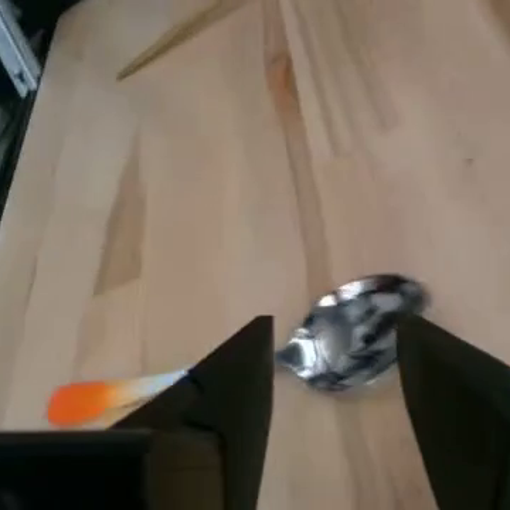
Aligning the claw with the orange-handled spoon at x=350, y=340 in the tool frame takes 0.8 cm right and 2.3 cm down.
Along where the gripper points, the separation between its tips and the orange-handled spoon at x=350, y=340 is 3.5 cm.
